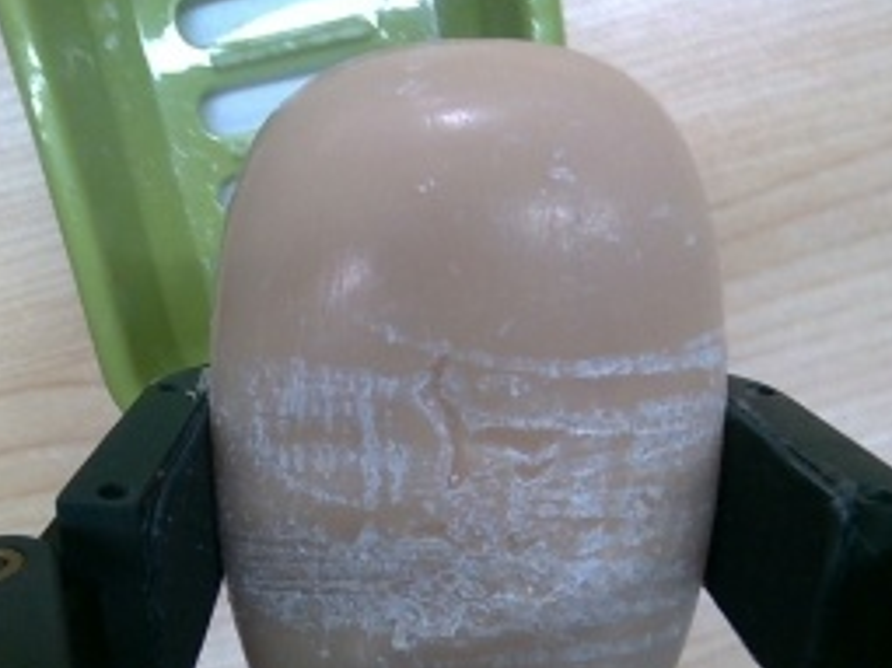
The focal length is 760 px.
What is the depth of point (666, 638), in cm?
7.6
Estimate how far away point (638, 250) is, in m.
0.066
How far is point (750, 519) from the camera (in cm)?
7.9
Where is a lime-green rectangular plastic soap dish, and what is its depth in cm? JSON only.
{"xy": [159, 68], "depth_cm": 15.0}
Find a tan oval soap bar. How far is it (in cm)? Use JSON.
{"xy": [466, 330], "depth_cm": 6.4}
